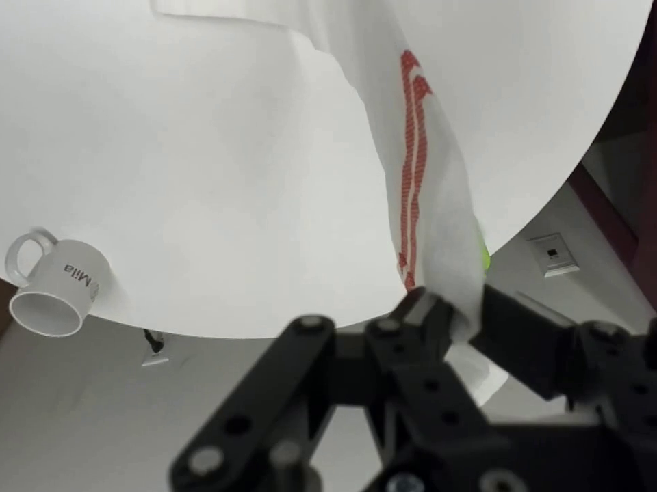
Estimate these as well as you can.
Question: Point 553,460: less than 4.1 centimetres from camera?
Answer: No.

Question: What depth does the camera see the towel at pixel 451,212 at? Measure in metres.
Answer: 0.157 metres.

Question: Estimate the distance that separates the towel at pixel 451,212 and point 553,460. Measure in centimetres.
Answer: 8.7 centimetres.

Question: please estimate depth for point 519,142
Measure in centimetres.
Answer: 56.1 centimetres.

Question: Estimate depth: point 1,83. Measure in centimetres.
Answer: 54.6 centimetres.

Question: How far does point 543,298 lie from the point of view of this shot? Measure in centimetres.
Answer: 93.0 centimetres.

